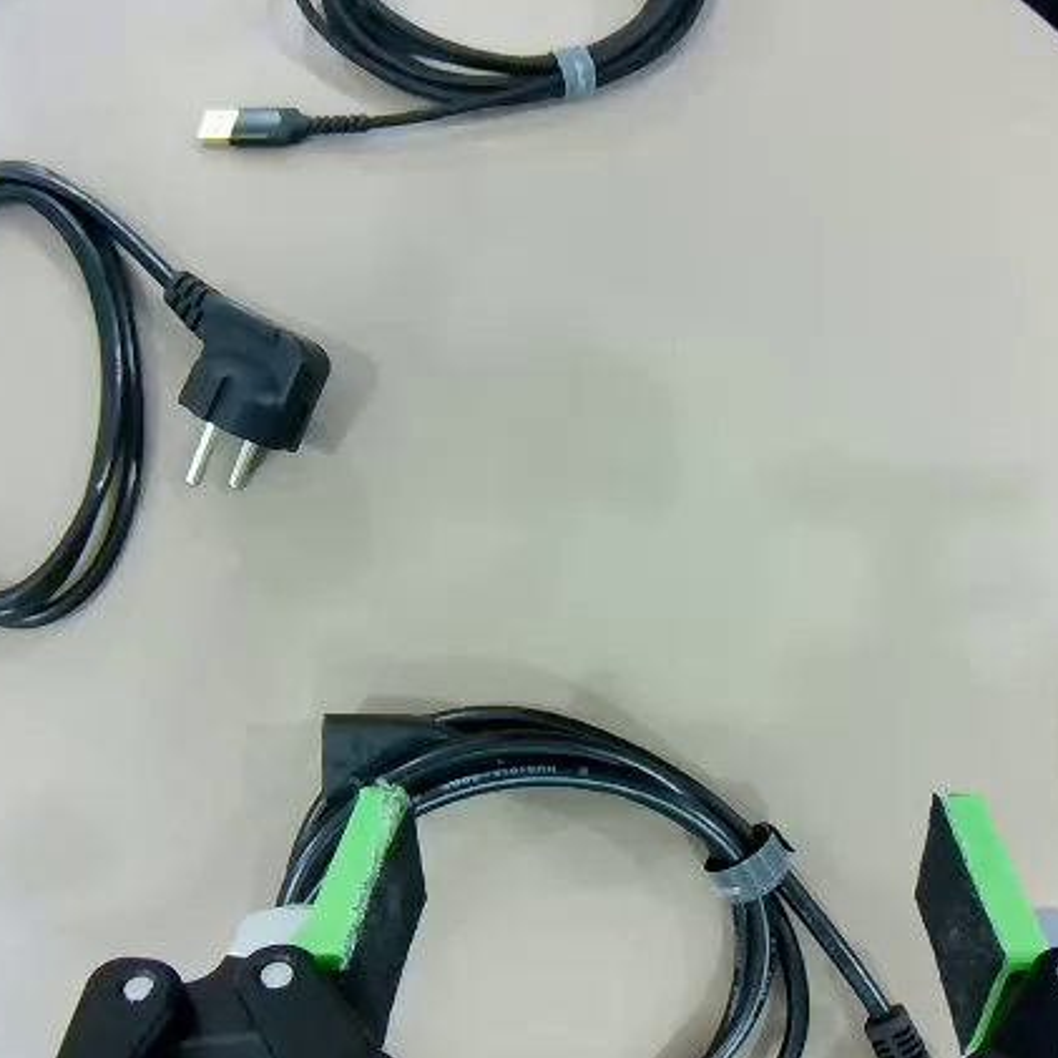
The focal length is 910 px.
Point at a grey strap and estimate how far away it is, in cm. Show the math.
Pixel: (762, 870)
Edge pixels: (724, 895), (785, 846)
Apparent size = √((785 - 724)² + (895 - 846)²) = 78 px
Actual size ≈ 2.1 cm
Distance from the camera = focal length · actual size / apparent size = 910 · 2.1 / 78 = 24.5 cm
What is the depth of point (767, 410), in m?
0.270
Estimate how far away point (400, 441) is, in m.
0.251
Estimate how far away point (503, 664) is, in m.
0.249
